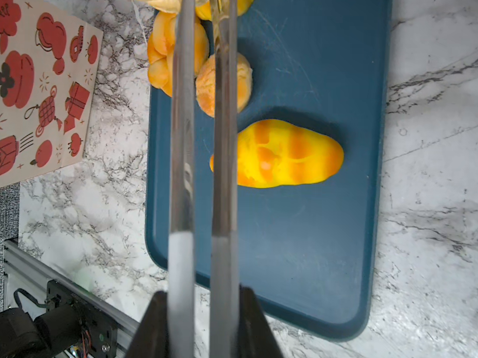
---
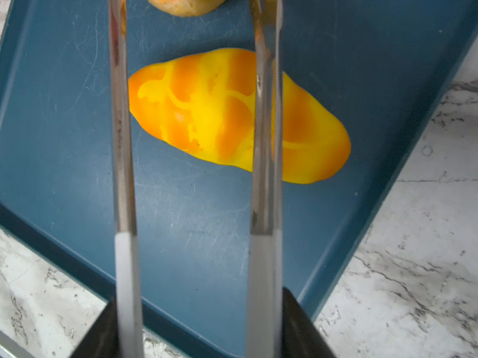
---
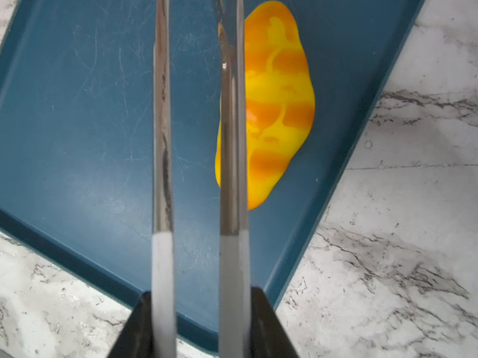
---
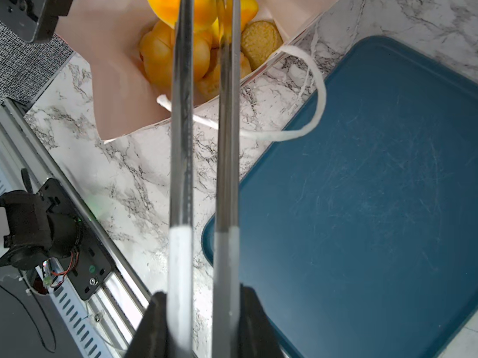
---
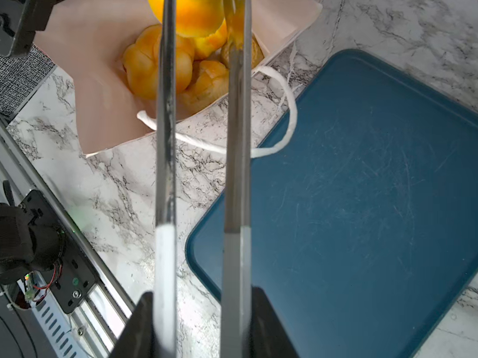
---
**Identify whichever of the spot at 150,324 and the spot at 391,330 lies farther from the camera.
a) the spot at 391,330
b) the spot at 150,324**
a)

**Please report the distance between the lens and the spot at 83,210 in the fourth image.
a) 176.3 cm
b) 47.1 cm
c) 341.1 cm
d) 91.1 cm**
b)

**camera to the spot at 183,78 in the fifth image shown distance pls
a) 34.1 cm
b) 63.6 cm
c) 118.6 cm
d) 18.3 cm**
a)

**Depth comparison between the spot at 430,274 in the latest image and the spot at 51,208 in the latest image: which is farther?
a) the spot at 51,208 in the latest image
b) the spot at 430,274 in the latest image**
a)

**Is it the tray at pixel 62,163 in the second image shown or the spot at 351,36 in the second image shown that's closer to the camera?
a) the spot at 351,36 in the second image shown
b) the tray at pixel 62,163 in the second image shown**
a)

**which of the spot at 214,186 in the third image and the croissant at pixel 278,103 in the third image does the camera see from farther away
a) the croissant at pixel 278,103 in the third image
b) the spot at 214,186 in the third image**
b)

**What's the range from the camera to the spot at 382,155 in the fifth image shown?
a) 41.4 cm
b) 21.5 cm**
a)

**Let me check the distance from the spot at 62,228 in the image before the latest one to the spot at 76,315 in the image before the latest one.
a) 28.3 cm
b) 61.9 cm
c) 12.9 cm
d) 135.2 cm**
c)

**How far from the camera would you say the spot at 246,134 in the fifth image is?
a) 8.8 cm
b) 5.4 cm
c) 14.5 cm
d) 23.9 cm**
a)

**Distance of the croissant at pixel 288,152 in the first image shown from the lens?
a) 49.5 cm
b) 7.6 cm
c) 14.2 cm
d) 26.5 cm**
d)

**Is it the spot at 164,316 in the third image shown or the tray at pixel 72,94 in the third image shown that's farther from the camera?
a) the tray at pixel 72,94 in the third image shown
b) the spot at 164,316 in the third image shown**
a)

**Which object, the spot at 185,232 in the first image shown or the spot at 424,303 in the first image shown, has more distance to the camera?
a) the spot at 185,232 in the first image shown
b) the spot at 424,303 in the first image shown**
b)

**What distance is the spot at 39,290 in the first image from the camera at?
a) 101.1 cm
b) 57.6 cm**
b)

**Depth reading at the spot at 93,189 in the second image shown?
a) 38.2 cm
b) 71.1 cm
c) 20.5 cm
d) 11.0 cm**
c)

